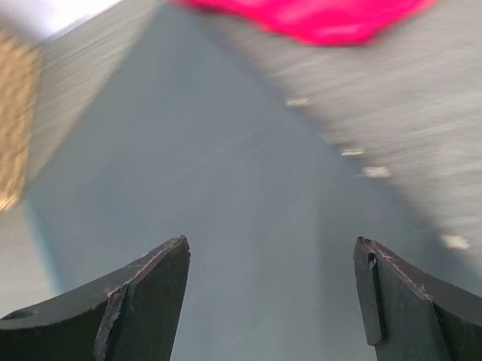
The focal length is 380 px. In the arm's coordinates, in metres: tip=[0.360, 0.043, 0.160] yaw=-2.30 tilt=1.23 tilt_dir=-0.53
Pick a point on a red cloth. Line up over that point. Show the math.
Red cloth: pixel (319, 7)
Spot straight below the gripper: (353, 275)
Offset right in the image ~ -0.021 m
Offset up in the image ~ 0.226 m
Image right, in the arm's axes = (cos(yaw), sin(yaw)) = (cos(-2.30), sin(-2.30)) = (-0.666, -0.746)
Image up, in the arm's axes = (-sin(yaw), cos(yaw)) = (0.746, -0.666)
Move = offset right * image right + offset up * image up = -0.021 * (-0.666, -0.746) + 0.226 * (0.746, -0.666) = (0.183, -0.135) m
Goal = tip + move = (0.360, 0.043) + (0.183, -0.135) = (0.543, -0.092) m
Length of the move = sqrt(0.183**2 + (-0.135)**2) = 0.227 m
Already lined up (within 0.02 m)? 0.227 >= 0.02, so no
